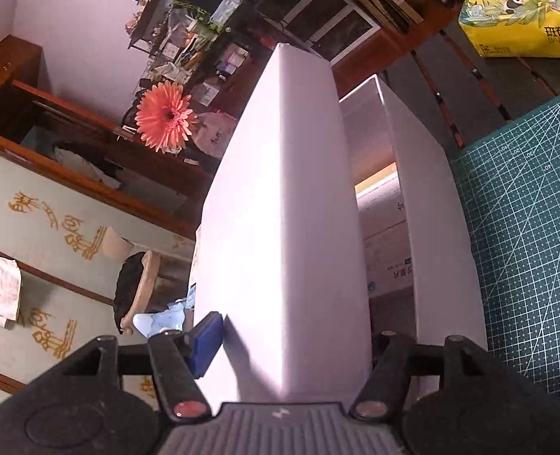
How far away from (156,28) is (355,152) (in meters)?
2.202

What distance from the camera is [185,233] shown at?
2.216 metres

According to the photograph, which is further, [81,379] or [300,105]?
[300,105]

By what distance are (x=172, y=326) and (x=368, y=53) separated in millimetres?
1718

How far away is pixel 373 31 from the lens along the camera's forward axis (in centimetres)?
155.4

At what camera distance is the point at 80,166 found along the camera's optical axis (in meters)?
2.677

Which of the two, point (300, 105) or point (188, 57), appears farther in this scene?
point (188, 57)

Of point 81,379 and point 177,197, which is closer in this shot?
point 81,379

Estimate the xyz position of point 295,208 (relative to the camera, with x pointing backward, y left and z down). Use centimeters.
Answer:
(-10.0, -0.5, -0.6)

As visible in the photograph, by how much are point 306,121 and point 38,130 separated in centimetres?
365.4

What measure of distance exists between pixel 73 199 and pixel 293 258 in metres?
2.204

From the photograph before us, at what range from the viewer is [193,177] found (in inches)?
108.81

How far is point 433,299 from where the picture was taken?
13.4cm

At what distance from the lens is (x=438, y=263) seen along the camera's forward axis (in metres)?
0.154

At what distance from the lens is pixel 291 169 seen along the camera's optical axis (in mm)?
107

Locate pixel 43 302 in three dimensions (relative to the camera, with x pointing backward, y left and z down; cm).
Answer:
(-138.7, 140.1, 41.4)

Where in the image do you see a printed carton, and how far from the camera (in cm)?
[383,235], 27.4 cm

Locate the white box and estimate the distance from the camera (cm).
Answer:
(429, 193), 18.4 cm

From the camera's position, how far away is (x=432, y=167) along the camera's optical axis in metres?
0.217

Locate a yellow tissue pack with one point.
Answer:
[521,15]

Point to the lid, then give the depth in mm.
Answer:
[284, 215], 99 mm
